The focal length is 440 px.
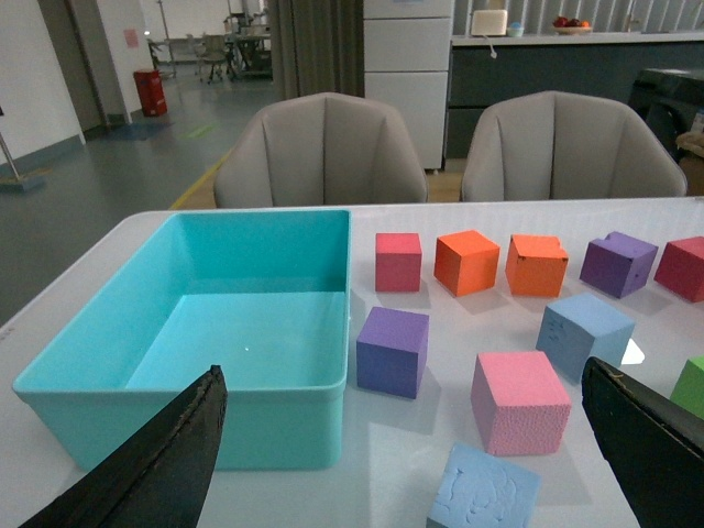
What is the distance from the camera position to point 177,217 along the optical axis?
0.572m

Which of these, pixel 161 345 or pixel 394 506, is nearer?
pixel 394 506

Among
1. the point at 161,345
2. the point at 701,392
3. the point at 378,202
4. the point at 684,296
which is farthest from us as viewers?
the point at 378,202

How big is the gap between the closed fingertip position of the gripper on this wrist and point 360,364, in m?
0.318

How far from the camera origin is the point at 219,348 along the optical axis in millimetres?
492

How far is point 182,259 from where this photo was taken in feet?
1.909

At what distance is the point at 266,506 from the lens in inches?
13.03

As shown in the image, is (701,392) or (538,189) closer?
(701,392)

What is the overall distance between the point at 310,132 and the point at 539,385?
0.817 m

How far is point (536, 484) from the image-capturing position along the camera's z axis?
10.87 inches

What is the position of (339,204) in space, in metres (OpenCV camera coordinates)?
(-0.030, -0.157, 1.044)

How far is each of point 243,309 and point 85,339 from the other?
0.662 feet

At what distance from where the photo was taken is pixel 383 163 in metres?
0.978

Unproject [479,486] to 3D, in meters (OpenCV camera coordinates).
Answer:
(0.081, 0.137, 0.276)

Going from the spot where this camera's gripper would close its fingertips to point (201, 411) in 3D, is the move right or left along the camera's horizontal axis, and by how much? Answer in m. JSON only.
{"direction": "left", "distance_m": 0.038}

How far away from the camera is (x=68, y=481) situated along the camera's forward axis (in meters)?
0.354

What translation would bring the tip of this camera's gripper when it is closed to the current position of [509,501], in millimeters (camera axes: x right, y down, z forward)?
(88, 121, 166)

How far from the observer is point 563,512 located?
1.056ft

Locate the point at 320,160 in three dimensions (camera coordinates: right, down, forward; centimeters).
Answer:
(-7.3, -25.8, 102.8)

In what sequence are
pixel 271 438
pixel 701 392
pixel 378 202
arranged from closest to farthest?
pixel 271 438
pixel 701 392
pixel 378 202

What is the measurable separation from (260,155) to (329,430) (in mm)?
788

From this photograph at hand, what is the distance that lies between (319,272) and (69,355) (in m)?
0.319

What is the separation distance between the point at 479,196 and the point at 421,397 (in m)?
0.649

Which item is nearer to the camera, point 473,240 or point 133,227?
point 473,240

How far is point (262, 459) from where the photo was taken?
0.342 m

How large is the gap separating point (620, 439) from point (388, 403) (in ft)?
1.133

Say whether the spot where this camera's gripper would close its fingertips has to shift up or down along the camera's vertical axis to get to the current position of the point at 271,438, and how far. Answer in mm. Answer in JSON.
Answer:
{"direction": "down", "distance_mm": 103}
